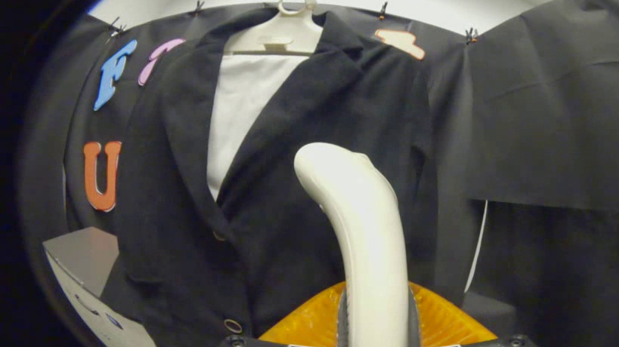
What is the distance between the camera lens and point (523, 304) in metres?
0.38

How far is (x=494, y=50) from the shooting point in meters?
0.56

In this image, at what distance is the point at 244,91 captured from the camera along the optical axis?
10.13 inches

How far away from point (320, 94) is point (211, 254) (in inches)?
8.41

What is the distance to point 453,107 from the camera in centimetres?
74.3

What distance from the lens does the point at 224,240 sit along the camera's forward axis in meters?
0.22

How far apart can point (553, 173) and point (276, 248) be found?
0.57m

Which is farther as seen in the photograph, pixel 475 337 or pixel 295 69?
pixel 295 69

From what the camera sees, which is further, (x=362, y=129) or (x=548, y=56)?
(x=548, y=56)

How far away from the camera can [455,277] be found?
628mm

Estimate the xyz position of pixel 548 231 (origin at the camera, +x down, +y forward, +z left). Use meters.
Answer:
(0.164, 0.364, -0.574)

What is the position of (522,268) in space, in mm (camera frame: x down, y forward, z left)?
(311, 430, -572)

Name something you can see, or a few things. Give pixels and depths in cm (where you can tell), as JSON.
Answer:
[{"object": "white shirt", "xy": [242, 107], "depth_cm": 25.4}, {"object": "garment steamer", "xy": [363, 252]}, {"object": "dark jacket", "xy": [284, 167], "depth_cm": 23.8}, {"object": "thin white cord", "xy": [477, 252]}, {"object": "pale hanger", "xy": [284, 32]}]

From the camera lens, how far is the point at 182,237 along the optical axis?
0.22m

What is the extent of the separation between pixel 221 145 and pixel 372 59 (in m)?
0.21

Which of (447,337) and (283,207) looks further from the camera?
(283,207)

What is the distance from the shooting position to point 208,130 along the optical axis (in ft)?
0.79

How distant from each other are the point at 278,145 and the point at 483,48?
0.93 meters
